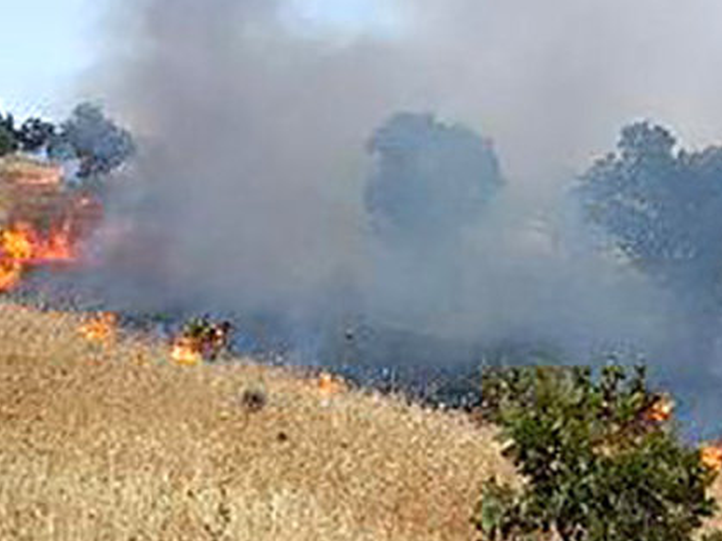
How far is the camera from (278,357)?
45.1 meters

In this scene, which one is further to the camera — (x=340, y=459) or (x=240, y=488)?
(x=340, y=459)

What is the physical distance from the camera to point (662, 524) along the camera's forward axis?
10.3 m

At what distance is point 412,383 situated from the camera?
161 feet

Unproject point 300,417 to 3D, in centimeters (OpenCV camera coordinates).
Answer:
(-76, 192, 1738)

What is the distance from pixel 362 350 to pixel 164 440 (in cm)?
4181

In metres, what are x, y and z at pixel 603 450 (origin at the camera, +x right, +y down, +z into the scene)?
(2.14, 1.58, 11.41)

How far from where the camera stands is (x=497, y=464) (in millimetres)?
15731

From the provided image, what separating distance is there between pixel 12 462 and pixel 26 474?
0.69 metres

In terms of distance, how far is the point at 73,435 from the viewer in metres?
14.5

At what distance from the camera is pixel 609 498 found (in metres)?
10.7

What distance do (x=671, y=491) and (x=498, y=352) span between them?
52704 millimetres

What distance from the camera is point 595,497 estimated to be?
10.7 m

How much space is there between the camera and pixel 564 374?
12287 millimetres

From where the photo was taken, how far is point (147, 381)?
18527 mm

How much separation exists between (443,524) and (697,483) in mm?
2905

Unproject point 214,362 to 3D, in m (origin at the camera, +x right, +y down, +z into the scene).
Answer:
(-2.53, 1.62, 23.52)

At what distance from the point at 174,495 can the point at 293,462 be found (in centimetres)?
285

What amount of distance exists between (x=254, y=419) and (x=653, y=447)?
7.05 metres
